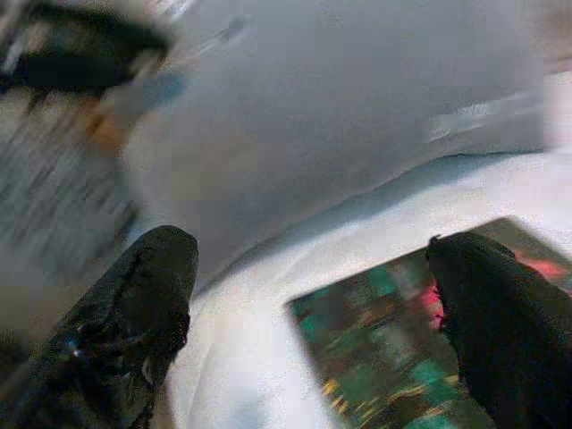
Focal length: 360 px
Please report the distance between the lens and the spot at <84, 185>. Close to 28.5 cm.
Compare the depth of the spot at <96, 315> and the spot at <183, 163>; which is closer to the camera? The nearer one is the spot at <96, 315>.
Please report the distance between the lens and the spot at <475, 91>. It's 30.6 cm away.
Camera-to-spot at <534, 234> range? Somewhere near 31.8 cm.
How far away from the viewer does the spot at <54, 192> sit? Depth: 28.1 cm.
Need depth of the spot at <333, 173> from the camera. Looks like 28.7 cm.
what is distance between the spot at <475, 91> and the spot at <534, 234> Around 13.6 cm, point to point.
